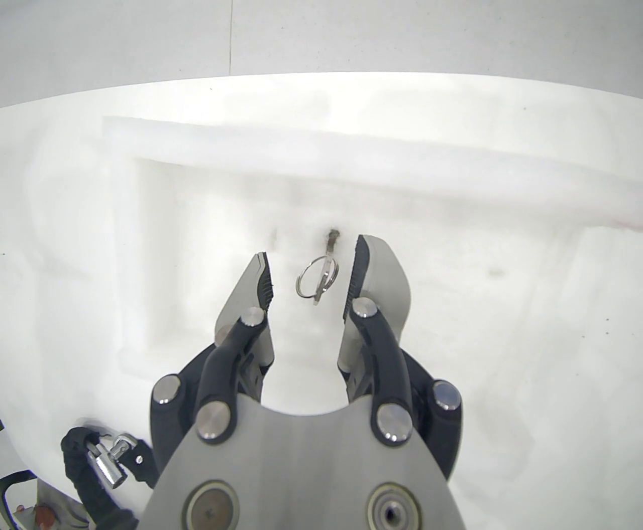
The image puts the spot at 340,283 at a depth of 148 millimetres.
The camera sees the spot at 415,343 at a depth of 161 millimetres.
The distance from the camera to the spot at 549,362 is 147 millimetres.
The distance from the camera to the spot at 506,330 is 147 millimetres.
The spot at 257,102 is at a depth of 138 millimetres.
